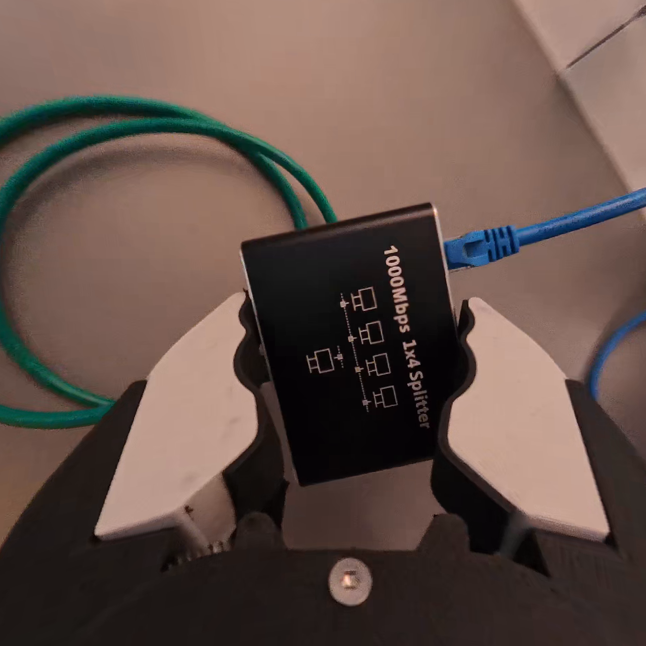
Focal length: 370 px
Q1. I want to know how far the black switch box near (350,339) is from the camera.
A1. 118 mm

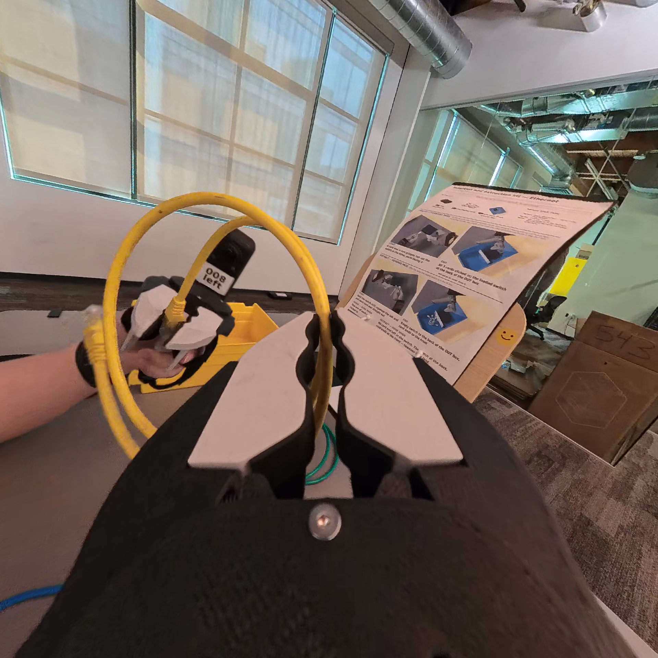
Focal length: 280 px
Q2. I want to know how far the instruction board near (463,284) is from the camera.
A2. 442 mm

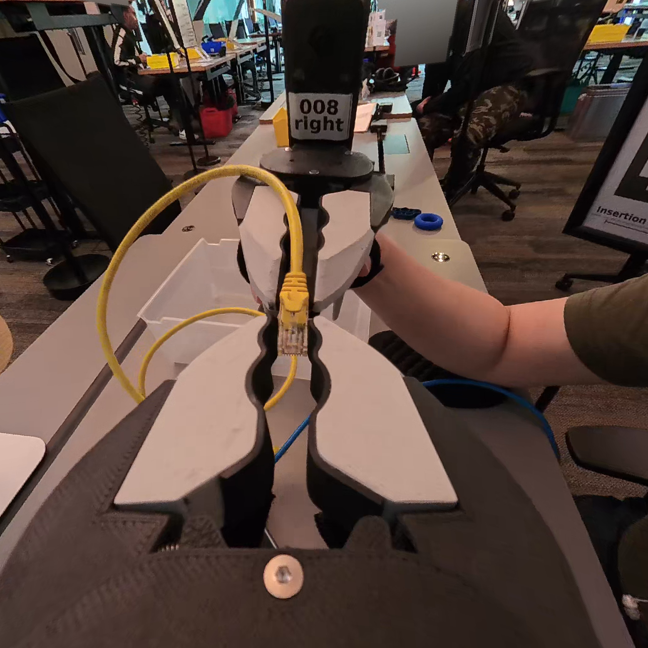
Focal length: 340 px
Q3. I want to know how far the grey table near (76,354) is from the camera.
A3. 496 mm

